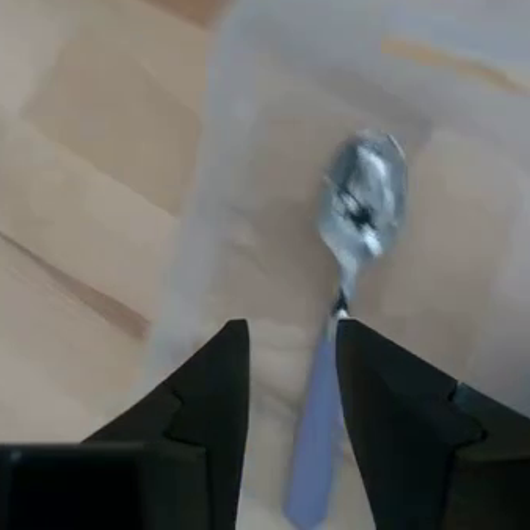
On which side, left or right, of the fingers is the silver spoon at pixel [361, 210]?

right

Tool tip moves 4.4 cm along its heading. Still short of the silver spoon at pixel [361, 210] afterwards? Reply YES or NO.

YES

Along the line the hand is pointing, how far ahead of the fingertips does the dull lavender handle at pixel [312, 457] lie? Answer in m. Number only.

0.075

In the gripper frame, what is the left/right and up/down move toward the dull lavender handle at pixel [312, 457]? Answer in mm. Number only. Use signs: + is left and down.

[-15, 102]

